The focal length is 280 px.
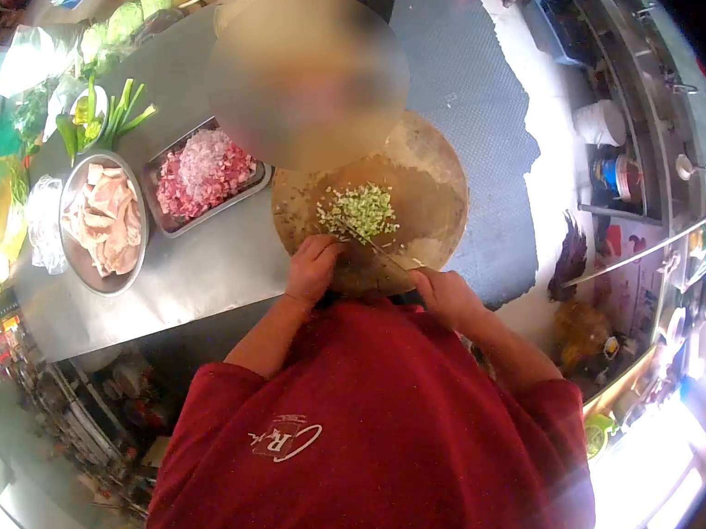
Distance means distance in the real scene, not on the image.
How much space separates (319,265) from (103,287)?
59.4 centimetres

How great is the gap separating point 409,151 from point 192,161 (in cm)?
40.9

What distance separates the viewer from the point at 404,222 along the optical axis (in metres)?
0.511

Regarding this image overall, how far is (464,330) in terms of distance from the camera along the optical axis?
39.0 centimetres

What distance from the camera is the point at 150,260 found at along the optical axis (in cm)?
59.9

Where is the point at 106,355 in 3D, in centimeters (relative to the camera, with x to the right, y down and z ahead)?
(-170.7, 63.4, 132.1)

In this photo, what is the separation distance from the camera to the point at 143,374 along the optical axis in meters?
1.328

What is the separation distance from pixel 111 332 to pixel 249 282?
56.2 centimetres

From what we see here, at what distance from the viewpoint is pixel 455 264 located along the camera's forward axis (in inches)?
54.45

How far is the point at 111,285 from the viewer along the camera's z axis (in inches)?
20.55

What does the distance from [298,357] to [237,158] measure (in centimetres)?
40.1

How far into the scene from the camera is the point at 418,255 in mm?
522

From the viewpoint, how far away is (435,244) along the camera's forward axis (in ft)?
1.697

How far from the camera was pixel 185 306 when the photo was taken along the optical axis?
626 mm

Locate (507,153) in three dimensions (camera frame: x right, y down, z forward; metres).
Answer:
(0.824, -0.586, 1.243)

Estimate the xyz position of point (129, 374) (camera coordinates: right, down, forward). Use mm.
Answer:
(-1453, 719, 1306)
